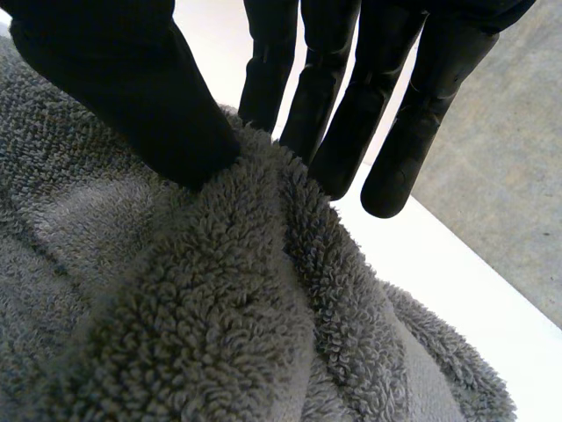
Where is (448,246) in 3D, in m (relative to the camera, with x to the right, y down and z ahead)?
(0.290, 0.066, 0.587)

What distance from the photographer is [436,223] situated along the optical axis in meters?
0.677

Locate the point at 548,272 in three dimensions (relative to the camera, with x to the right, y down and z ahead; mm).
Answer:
(437, 103, 553)

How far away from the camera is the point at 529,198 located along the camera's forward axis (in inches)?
23.54

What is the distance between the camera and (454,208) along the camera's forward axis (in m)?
0.700

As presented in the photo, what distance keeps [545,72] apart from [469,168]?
0.205 m

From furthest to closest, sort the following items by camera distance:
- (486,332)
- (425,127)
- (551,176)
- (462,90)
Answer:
(462,90)
(551,176)
(486,332)
(425,127)

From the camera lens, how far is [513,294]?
0.552 metres

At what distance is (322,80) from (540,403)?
0.351m

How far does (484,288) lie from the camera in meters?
0.496

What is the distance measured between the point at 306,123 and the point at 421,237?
0.458 m

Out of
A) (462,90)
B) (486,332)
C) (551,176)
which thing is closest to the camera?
(486,332)

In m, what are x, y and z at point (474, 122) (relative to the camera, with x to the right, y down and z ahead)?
(0.405, -0.176, 0.706)

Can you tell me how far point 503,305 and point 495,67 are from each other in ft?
1.609

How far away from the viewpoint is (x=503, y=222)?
2.039ft

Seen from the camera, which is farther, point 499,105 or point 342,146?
point 499,105

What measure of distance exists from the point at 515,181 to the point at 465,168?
0.324 feet

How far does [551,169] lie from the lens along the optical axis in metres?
0.580

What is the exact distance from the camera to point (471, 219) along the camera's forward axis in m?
0.668

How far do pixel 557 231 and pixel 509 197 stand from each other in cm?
9.4

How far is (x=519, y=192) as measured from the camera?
2.005ft

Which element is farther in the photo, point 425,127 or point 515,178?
point 515,178

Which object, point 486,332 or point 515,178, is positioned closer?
point 486,332
